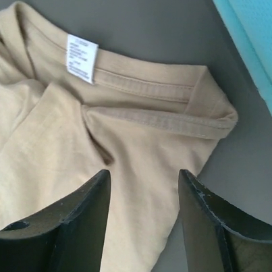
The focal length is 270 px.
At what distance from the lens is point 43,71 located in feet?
0.766

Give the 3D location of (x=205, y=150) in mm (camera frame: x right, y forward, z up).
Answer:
(45, 168, -10)

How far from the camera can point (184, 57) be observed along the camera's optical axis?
169mm

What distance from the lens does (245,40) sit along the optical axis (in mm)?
108

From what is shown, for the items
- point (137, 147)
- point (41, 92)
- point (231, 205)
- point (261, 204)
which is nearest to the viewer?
point (231, 205)

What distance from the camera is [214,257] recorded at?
0.070m

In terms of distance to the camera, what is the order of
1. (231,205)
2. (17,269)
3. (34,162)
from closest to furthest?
(17,269) < (231,205) < (34,162)

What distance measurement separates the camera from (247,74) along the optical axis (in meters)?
0.151

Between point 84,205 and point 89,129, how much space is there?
124mm

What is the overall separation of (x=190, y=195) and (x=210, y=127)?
6.4cm

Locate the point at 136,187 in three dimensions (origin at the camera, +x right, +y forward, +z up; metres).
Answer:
(0.001, 0.203, -0.040)

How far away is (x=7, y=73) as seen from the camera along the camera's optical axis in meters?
0.241

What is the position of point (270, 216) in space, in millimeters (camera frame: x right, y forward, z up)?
(85, 162, -51)

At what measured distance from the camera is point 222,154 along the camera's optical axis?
0.169 m

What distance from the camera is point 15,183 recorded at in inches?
10.62

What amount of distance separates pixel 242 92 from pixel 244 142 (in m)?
0.031

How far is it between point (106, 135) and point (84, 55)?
0.061 meters

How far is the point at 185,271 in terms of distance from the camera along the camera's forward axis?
20.5cm

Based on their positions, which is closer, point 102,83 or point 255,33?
point 255,33

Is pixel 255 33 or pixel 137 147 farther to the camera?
pixel 137 147

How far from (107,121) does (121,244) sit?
10.6 centimetres

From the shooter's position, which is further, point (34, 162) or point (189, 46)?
point (34, 162)

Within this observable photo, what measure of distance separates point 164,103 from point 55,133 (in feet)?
0.347
